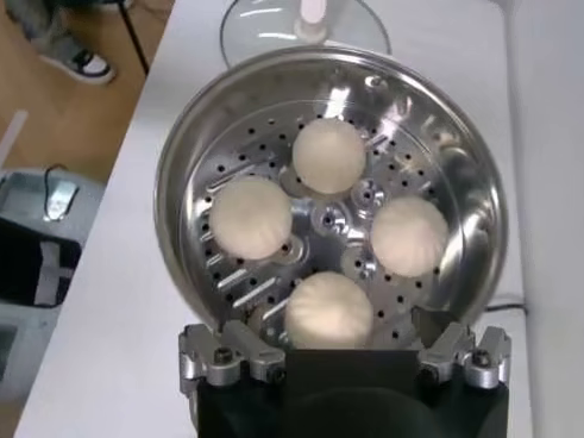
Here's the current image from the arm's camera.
Query: Is the baozi at (328, 155) more in the foreground than the spot at pixel (29, 237)? Reply YES or NO.
Result: YES
Query: Measure how far the baozi at (328, 155) and the spot at pixel (70, 129) are from each other. In inches, please.
Result: about 51.9 inches
Query: How far away from the viewer does the spot at pixel (567, 155) sit? In inches, please.
Result: about 20.1 inches
Query: Compute the depth of the spot at pixel (148, 379) in camera coordinates. In inches, please.
Result: about 18.1 inches
Query: In this picture, how far from the camera is the spot at pixel (151, 302)? In inches, please.
Result: about 19.4 inches
